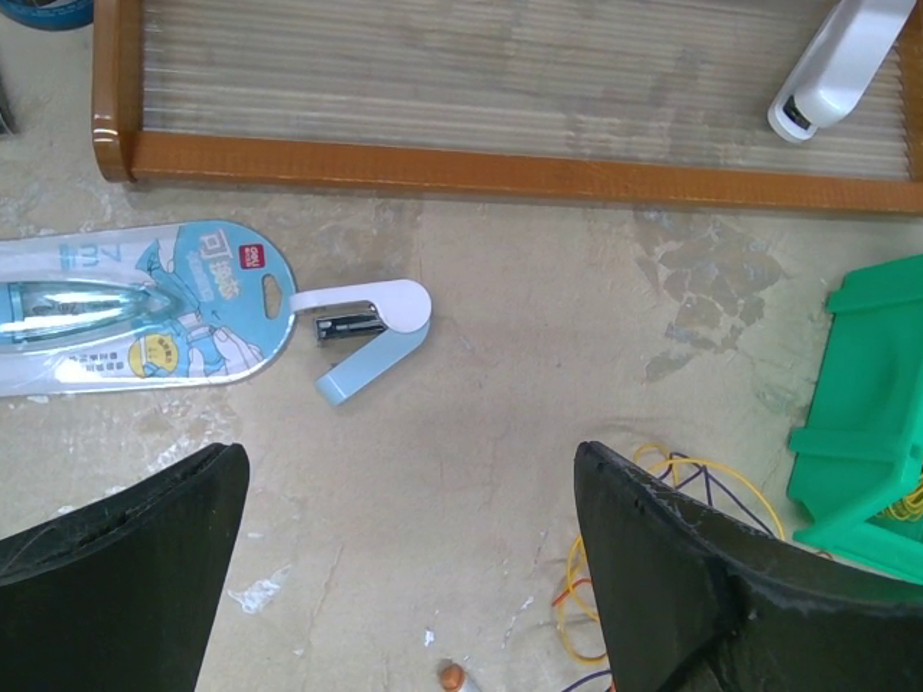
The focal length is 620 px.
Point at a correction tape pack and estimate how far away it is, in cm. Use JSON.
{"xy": [106, 310], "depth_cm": 28.2}
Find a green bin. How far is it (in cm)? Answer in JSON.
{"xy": [850, 446], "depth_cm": 31.9}
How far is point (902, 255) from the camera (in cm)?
39.9
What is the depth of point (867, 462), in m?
0.311
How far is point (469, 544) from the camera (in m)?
0.321
